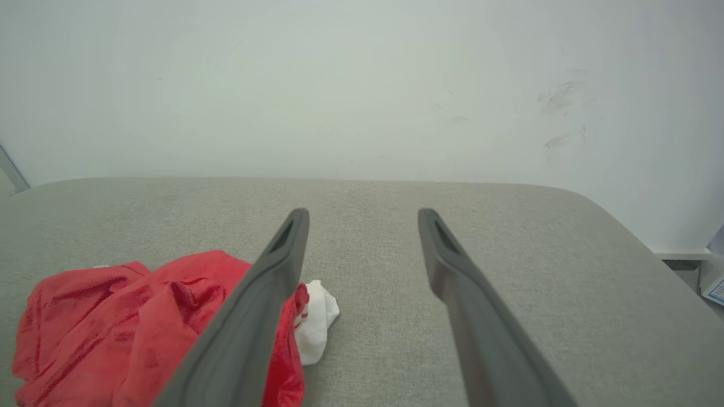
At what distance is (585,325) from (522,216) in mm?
170

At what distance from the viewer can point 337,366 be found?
21.5 centimetres

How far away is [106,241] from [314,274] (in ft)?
0.944

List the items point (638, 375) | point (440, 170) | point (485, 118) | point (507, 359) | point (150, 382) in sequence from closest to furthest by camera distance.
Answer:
point (507, 359) < point (150, 382) < point (638, 375) < point (485, 118) < point (440, 170)

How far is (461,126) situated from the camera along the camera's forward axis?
1.903ft

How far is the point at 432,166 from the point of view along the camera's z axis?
2.077 feet

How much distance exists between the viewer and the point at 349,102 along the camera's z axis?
1.891ft

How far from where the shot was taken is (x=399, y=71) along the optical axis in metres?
0.538

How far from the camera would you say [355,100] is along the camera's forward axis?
573 millimetres

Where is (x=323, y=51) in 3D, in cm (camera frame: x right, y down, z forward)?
(-7.2, -28.9, 53.2)

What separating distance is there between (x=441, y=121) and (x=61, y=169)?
1035 mm

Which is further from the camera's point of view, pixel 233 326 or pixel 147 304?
pixel 147 304

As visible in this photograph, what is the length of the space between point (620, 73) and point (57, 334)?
879 mm

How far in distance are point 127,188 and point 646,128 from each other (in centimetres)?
102.4

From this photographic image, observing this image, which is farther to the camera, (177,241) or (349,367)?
(177,241)

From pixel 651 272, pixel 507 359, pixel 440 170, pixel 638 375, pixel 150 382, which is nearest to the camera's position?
pixel 507 359

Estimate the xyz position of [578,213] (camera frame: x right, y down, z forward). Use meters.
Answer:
(0.317, 0.020, 0.394)

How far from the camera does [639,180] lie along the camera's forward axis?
1.975 ft

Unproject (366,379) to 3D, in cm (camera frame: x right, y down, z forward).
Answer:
(0.4, 13.7, 20.8)

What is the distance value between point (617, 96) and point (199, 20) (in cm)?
83.0

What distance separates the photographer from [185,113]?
620 mm

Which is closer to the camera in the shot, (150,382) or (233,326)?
(233,326)

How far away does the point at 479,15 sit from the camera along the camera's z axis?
1.571 ft
